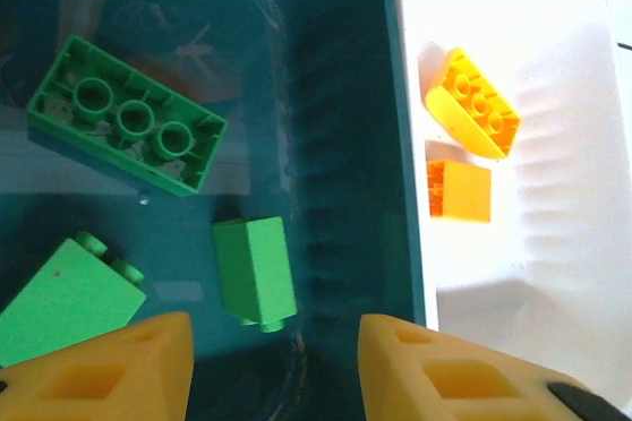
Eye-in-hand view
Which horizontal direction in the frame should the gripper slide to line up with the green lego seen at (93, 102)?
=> Left.
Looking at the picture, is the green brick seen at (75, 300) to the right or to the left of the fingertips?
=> Left.
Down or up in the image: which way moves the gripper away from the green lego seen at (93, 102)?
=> Down.
